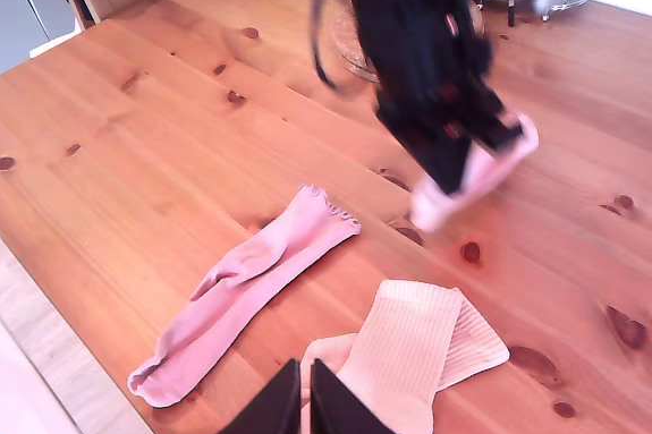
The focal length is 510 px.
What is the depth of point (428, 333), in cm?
39.1
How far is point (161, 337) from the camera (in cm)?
41.1
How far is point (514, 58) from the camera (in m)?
0.617
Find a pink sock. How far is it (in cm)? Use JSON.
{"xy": [252, 273], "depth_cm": 46.1}
